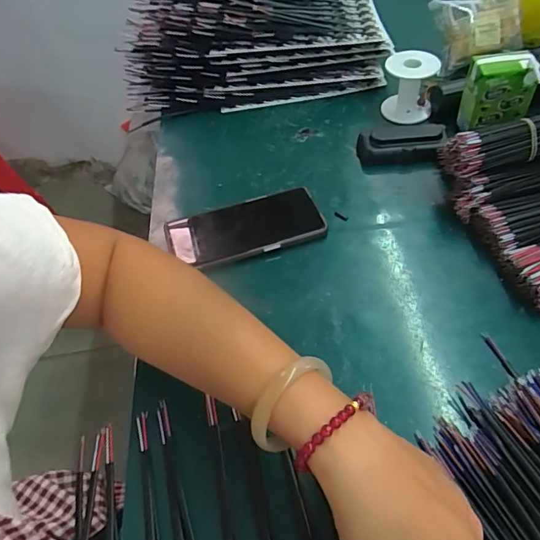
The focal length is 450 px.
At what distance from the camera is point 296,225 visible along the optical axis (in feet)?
1.525

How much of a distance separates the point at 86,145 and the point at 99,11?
451mm

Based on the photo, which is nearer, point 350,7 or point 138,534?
point 138,534

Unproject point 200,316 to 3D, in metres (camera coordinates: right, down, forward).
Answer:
(-0.043, 0.029, 0.283)

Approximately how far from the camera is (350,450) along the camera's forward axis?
0.744 ft

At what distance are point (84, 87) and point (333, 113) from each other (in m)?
1.173

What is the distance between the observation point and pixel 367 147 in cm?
52.6

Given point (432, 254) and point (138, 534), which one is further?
point (432, 254)

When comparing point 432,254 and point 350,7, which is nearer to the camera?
point 432,254

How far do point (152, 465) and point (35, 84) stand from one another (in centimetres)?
148.2

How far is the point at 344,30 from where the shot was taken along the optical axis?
0.595 m

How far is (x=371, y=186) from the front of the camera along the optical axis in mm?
513

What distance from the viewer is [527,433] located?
12.05 inches

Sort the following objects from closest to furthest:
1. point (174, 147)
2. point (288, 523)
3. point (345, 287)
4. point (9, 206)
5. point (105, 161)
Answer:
point (9, 206) → point (288, 523) → point (345, 287) → point (174, 147) → point (105, 161)

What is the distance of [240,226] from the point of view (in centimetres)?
47.9

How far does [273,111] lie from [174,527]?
50.9 centimetres

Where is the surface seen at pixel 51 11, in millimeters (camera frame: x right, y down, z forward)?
(-625, -740, 1288)

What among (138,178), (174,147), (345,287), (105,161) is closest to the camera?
(345,287)

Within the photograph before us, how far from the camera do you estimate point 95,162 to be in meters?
1.615

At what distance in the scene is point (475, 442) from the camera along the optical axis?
1.047 feet

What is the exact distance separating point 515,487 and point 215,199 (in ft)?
1.279

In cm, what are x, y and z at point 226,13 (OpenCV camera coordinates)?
(-6.1, -36.8, 63.7)

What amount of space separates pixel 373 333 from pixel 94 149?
147.6 cm
